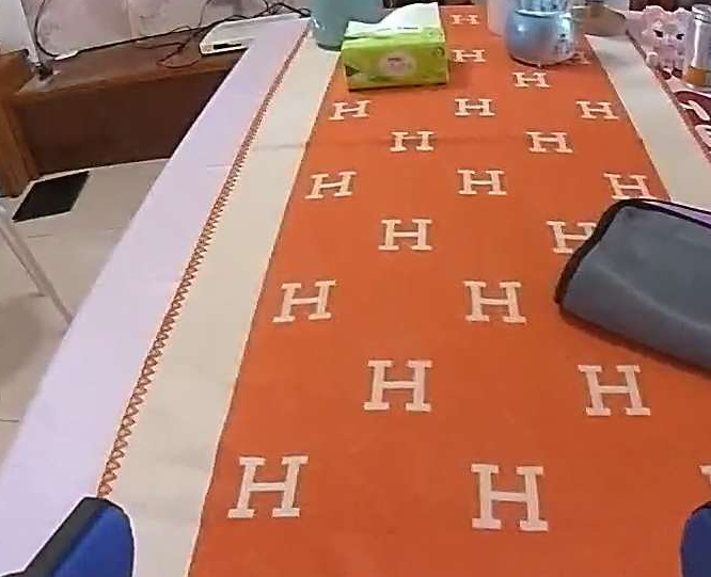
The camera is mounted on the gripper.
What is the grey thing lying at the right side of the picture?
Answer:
A grey fabric item with black edging
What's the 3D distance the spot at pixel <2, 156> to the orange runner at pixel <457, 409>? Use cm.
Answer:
The straight-line distance between the spot at pixel <2, 156> and the orange runner at pixel <457, 409> is 243.4 cm.
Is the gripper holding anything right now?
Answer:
No, its blue-tipped fingers are apart with nothing held between them.
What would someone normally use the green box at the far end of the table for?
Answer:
It holds and dispenses paper tissues.
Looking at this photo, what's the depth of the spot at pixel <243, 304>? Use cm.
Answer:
The z-distance from the camera to the spot at pixel <243, 304> is 53.7 cm.
